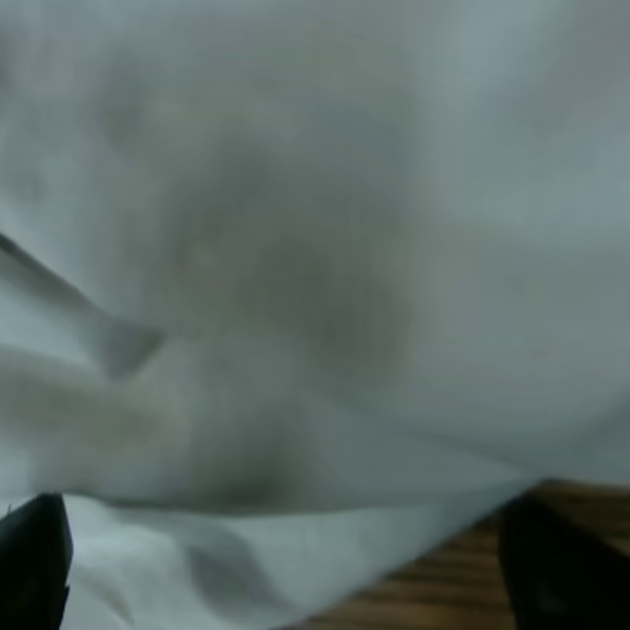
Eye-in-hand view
<question>From this vantage point, how far off is the white cloth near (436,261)? Answer in a sentence.</question>
<answer>I'd estimate 3.5 inches.</answer>
<question>In camera terms, does the TCP go up or down to point at the white cloth? Answer in a sentence.</question>
<answer>I'd say up.</answer>
<question>How far do the fingertips need to slide left or right to match up with the white cloth? Answer in a sentence.</question>
<answer>My estimate is 0.9 inches to the right.</answer>
